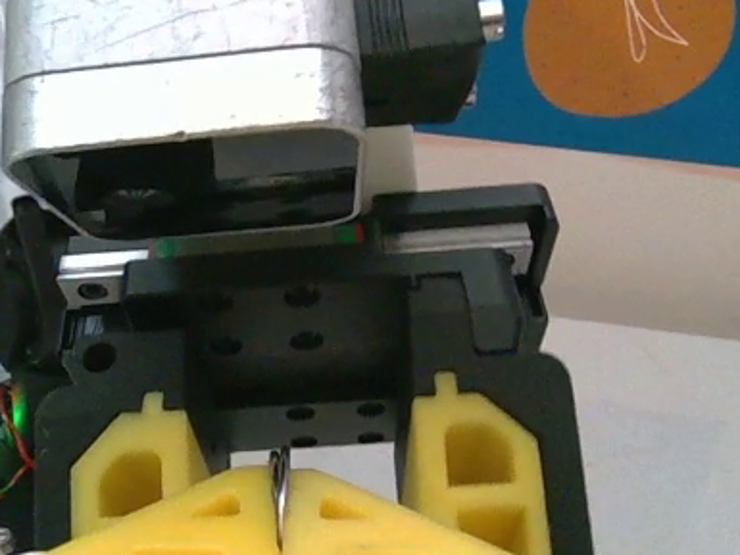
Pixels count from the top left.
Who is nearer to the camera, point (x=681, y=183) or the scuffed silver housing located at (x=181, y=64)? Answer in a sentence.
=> Between point (x=681, y=183) and the scuffed silver housing located at (x=181, y=64), the lens is nearest to the scuffed silver housing located at (x=181, y=64).
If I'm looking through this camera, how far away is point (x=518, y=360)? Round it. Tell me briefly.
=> The range from the camera to point (x=518, y=360) is 13 centimetres.
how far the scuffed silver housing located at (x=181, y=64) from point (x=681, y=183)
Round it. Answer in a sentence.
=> The vector from the scuffed silver housing located at (x=181, y=64) to point (x=681, y=183) has a length of 67 centimetres.
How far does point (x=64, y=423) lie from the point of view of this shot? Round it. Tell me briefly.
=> From the lens, point (x=64, y=423) is about 12 centimetres away.
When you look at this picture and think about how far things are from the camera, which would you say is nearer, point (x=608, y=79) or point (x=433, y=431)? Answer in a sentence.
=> Of point (x=608, y=79) and point (x=433, y=431), the shallower in depth is point (x=433, y=431).
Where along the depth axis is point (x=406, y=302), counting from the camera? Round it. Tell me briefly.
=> The camera depth at point (x=406, y=302) is 14 centimetres.
